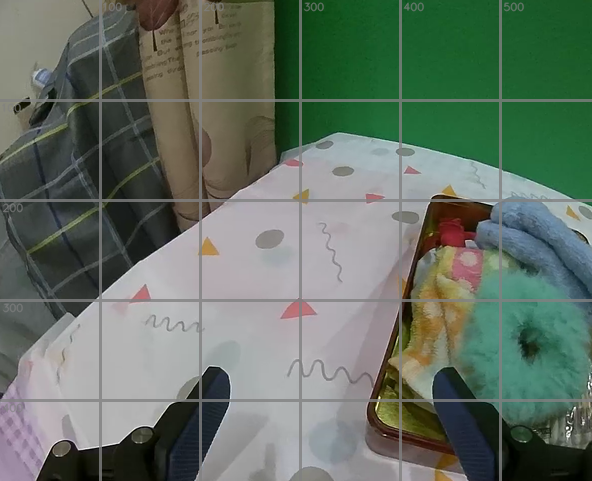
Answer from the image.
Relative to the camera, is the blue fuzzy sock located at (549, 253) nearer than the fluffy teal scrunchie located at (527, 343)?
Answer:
no
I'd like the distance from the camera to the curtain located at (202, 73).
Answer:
38.2 centimetres
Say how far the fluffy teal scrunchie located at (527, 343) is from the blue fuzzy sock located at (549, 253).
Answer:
6.4 centimetres
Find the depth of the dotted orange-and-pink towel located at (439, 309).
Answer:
18.0 centimetres
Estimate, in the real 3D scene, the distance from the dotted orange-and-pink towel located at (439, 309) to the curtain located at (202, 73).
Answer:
41.6 centimetres
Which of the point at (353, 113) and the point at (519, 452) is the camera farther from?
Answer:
the point at (353, 113)
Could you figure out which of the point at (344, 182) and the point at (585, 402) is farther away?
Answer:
the point at (344, 182)
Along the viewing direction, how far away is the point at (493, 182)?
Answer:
38.8 centimetres
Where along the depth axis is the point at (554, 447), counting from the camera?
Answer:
4.6 centimetres
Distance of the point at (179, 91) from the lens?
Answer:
40.5 centimetres
